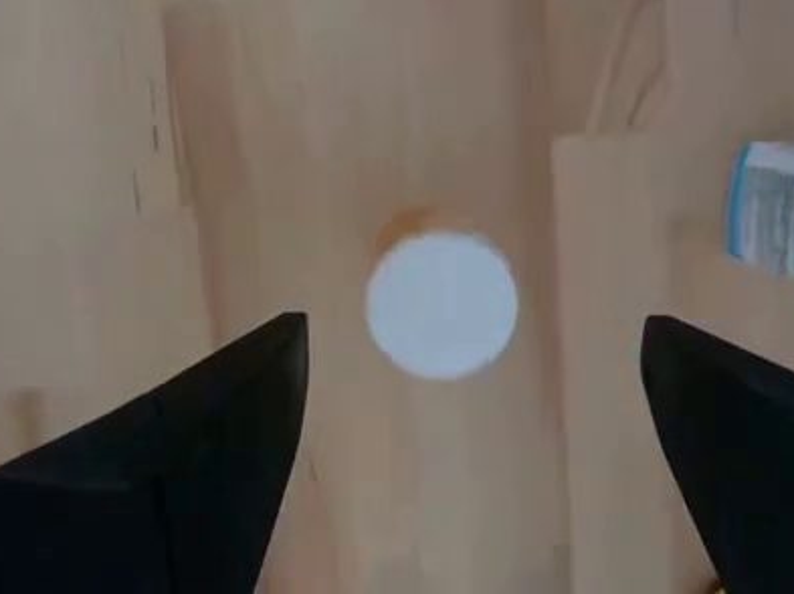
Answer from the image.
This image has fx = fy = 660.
Question: How wide is the small white-capped bottle from the gripper's point of view? Use a full sentence.
Answer: The small white-capped bottle has a width of 4.7 cm.

